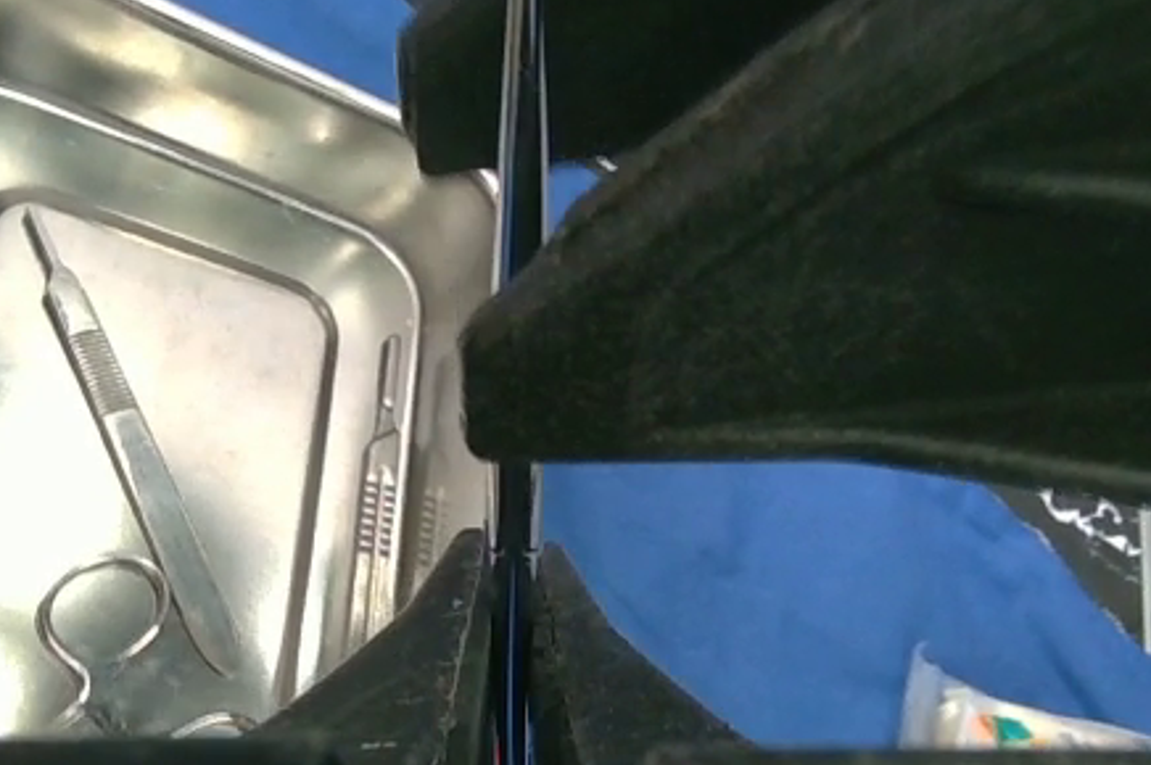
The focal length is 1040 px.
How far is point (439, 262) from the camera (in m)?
0.298
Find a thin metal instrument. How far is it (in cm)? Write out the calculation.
Location: (130, 441)
Opposite edges: (29, 213), (232, 674)
Apparent size = √((232 - 29)² + (674 - 213)²) = 504 px
Real size ≈ 12.1 cm
Depth = focal length × real size / apparent size = 1040 × 12.1 / 504 = 25.0 cm
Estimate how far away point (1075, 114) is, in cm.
5.7
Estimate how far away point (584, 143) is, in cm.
10.7
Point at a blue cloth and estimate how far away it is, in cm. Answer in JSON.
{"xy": [782, 592], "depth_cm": 35.0}
